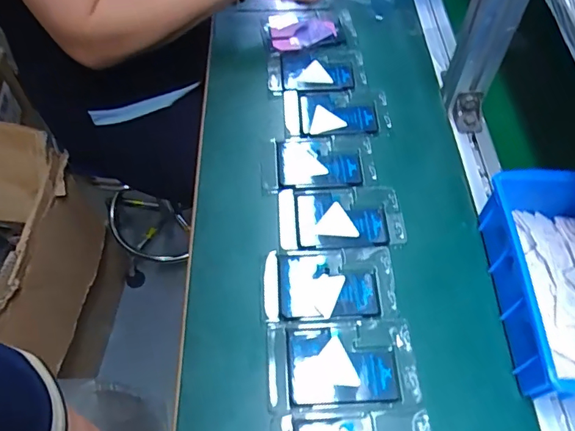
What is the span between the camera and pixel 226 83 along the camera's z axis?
0.68m

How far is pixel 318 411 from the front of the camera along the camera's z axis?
15.14 inches

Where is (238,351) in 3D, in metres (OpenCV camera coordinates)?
(-0.044, 0.121, 0.420)

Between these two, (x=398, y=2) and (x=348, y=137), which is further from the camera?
(x=398, y=2)

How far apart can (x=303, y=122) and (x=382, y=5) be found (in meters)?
0.25

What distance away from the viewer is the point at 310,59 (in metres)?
0.61

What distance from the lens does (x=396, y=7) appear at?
0.67 metres

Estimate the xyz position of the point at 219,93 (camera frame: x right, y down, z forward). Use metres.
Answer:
(-0.096, -0.172, 0.663)

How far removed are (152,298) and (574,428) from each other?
1070mm

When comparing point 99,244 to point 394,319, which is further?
point 99,244

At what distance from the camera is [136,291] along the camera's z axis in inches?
49.28

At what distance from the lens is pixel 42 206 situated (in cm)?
79.2

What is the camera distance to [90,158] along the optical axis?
85.4 centimetres

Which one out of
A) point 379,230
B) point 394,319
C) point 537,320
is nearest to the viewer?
point 537,320

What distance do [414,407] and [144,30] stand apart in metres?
0.52

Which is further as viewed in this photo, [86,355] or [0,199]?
[86,355]

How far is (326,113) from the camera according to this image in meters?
0.56

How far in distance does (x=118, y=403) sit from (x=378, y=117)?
1.894 ft

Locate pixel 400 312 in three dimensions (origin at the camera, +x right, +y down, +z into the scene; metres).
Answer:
(0.103, 0.089, 0.428)

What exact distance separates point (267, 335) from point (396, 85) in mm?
349

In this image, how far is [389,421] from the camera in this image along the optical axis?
37.9 cm

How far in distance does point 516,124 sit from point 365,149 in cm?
27.7

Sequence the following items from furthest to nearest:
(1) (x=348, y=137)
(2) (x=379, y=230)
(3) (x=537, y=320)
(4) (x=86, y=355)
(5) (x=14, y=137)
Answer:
(4) (x=86, y=355), (5) (x=14, y=137), (1) (x=348, y=137), (2) (x=379, y=230), (3) (x=537, y=320)
